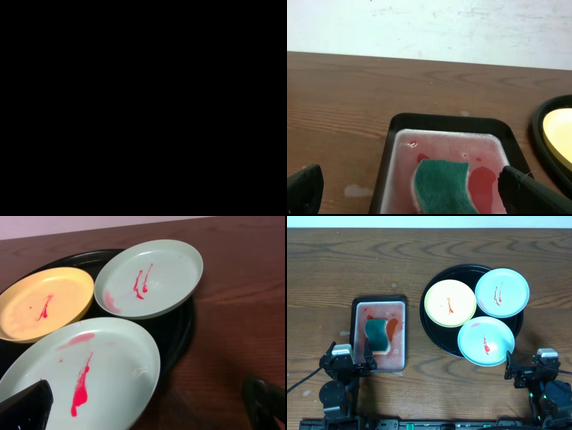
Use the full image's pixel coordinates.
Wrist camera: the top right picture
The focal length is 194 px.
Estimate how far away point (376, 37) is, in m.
0.583
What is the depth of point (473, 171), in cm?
26.9
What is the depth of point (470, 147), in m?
0.305
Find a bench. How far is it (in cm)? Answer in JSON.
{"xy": [309, 101], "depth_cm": 41.2}
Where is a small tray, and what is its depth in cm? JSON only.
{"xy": [392, 128], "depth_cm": 31.9}
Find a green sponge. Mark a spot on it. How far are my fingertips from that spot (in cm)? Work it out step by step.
Where the fingertips would meet: at (409, 175), depth ≈ 9.5 cm
Green sponge: at (442, 184), depth ≈ 23.2 cm
Forward = object depth − fingertip depth = 23.2 − 9.5 = 13.7 cm
Right of the fingertips ≈ 3.9 cm
Down from the fingertips ≈ 5.9 cm
Straight-line distance = √(forward² + right² + down²) = √(13.7² + 3.9² + 5.9²) = 15.4 cm
